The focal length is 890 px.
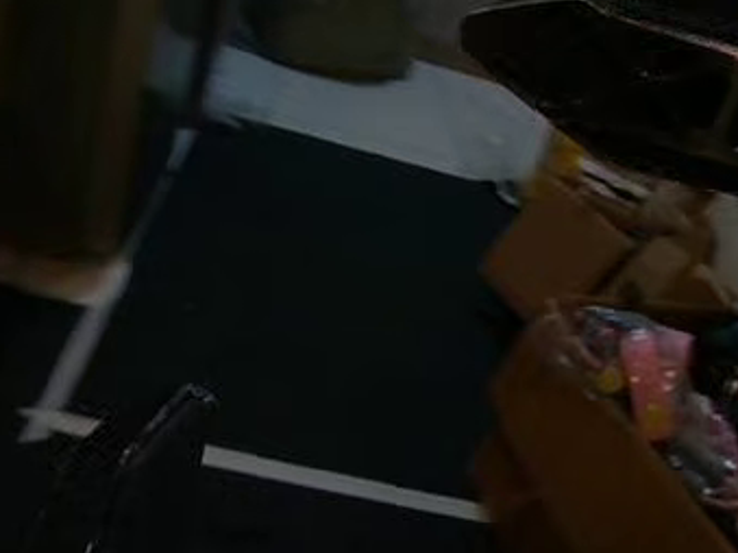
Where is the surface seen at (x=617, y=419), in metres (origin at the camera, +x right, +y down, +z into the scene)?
(0.280, 0.160, 0.989)

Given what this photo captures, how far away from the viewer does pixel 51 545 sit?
7.7cm

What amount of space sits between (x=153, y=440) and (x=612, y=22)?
3.13 inches

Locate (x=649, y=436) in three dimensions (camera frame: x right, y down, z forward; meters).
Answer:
(0.310, 0.175, 0.966)

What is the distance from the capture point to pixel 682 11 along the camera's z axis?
0.388 feet

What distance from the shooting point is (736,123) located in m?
0.121

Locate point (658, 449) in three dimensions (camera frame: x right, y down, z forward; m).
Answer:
(0.321, 0.191, 0.970)

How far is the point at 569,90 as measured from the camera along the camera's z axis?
12.8 centimetres

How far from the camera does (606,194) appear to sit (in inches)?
61.05

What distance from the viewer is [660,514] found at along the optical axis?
93.5 centimetres

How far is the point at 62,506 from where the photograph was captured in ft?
0.268

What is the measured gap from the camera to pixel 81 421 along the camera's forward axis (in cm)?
116.8

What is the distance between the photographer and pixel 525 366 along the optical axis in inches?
44.70
